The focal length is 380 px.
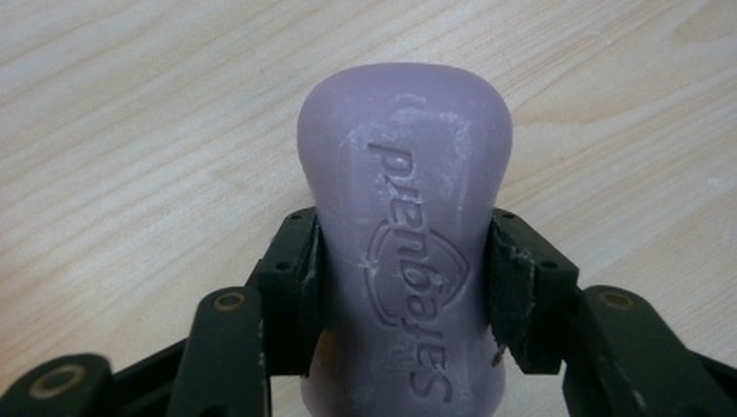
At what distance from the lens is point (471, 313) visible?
2.98 inches

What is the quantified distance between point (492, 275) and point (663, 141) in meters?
0.129

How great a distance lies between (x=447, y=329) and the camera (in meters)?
0.073

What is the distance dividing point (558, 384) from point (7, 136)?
22.4 centimetres

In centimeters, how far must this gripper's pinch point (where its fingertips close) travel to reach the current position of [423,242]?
4.1

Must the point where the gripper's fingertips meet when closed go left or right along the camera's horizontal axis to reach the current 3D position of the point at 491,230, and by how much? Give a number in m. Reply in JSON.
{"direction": "right", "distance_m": 0.018}

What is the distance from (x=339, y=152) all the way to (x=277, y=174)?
73mm

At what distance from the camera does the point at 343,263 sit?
0.253 feet

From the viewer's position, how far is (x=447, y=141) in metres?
0.072

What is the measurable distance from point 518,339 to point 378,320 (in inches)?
1.05

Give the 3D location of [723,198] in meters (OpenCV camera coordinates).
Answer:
(0.150, -0.004, 0.158)

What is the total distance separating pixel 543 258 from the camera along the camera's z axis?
0.068 metres

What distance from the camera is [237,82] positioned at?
5.58 inches

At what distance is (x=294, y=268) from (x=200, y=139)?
0.094m

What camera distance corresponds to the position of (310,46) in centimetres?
14.5

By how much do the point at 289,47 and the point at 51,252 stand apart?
0.372 feet

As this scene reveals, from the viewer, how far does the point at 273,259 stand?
7.1 cm

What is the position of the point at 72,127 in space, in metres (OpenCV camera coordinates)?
(-0.107, -0.029, 0.135)

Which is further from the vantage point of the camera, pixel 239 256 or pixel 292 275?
pixel 239 256

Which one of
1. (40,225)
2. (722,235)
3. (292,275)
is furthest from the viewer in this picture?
(722,235)

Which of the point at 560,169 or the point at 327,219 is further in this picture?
the point at 560,169

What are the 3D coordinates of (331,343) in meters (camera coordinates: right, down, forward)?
(-0.008, 0.028, 0.079)

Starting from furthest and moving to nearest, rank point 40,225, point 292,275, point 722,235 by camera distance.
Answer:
point 722,235
point 40,225
point 292,275

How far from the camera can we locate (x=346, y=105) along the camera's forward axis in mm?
75

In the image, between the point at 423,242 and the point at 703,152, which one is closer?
the point at 423,242

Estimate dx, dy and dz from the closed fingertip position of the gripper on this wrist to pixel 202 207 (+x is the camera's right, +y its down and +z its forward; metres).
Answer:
(-0.071, -0.008, 0.025)

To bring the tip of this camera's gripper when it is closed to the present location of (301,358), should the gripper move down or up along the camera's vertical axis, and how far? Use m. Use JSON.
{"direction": "down", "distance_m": 0.020}
